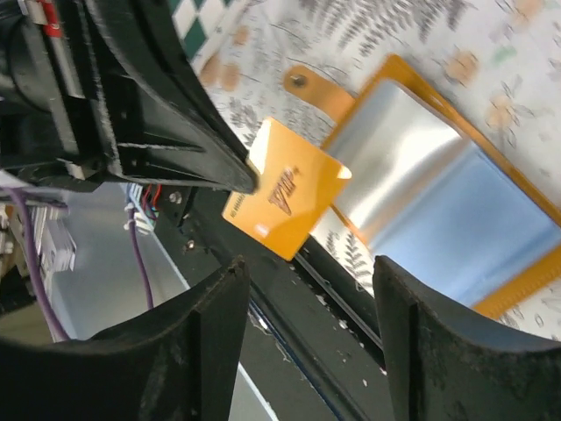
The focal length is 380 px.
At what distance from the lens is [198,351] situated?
8.5 centimetres

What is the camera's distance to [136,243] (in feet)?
1.669

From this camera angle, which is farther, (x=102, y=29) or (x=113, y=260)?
(x=113, y=260)

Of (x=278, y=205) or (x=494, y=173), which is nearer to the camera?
(x=494, y=173)

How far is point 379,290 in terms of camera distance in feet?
0.427

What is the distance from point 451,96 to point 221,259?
0.258m

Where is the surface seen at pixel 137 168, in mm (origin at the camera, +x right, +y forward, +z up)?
(-85, 233, 25)

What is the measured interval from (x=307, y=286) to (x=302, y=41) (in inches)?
7.76

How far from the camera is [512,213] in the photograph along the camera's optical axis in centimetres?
18.8

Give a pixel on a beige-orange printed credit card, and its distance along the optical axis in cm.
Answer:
[284, 188], 22.0 cm

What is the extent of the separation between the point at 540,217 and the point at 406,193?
0.075 meters

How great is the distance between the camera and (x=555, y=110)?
0.181 meters

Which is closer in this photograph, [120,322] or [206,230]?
[206,230]

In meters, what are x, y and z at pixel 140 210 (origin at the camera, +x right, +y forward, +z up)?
(-0.180, 0.509, 0.000)

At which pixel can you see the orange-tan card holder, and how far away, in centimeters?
(555, 258), 17.7 centimeters

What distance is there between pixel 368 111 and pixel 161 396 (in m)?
0.195

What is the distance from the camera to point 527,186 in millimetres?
187

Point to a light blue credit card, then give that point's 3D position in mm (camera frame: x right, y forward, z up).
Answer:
[481, 238], at (111, 199, -15)

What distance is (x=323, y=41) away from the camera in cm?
29.0

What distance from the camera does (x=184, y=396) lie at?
77mm
